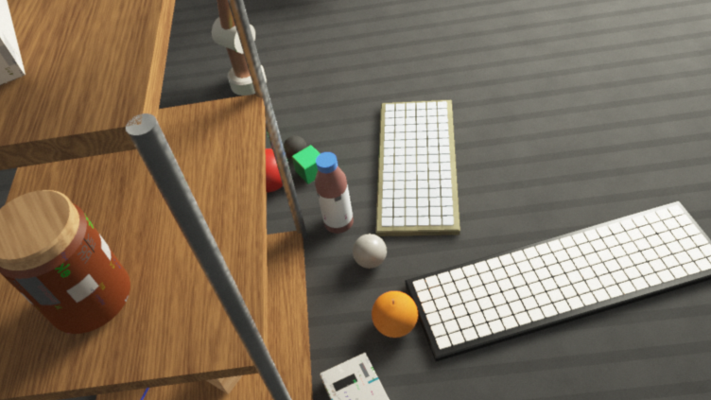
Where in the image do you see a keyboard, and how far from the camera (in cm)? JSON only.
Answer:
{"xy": [417, 170], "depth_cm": 103.1}

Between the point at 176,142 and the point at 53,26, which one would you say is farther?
the point at 176,142

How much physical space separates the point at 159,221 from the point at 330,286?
1.132ft

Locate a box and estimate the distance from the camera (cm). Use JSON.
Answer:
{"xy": [356, 395], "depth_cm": 77.7}

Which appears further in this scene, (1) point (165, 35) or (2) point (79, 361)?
(2) point (79, 361)

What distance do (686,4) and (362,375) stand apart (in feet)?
3.340

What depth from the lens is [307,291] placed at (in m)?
0.916

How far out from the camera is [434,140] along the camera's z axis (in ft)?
3.502

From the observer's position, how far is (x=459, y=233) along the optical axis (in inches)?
37.36

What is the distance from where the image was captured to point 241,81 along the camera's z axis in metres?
1.200

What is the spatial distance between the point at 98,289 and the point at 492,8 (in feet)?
3.499

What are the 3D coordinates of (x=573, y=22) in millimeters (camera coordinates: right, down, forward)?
(442, -360, 1262)

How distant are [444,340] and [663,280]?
0.314 m

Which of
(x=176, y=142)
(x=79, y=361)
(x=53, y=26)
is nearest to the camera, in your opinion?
(x=53, y=26)

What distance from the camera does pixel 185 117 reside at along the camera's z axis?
29.17 inches

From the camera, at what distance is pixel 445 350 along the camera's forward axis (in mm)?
819

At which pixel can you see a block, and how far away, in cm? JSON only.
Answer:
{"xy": [306, 164], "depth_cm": 103.0}

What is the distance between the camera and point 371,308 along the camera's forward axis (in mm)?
887

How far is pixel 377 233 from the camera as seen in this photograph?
0.960 m

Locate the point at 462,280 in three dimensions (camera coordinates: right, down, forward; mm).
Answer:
(155, 116, 883)
